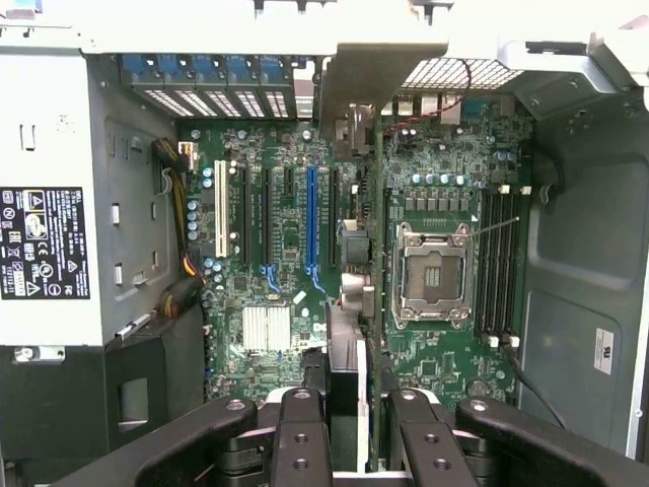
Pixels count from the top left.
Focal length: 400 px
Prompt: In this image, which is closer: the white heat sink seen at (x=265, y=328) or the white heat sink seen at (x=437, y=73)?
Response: The white heat sink seen at (x=437, y=73) is the nearer one.

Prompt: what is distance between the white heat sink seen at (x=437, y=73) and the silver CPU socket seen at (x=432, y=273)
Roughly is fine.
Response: About 18 cm, straight-line.

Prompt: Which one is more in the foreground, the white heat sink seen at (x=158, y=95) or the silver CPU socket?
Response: I'd say the white heat sink.

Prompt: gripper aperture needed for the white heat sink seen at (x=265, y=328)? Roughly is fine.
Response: 4 cm

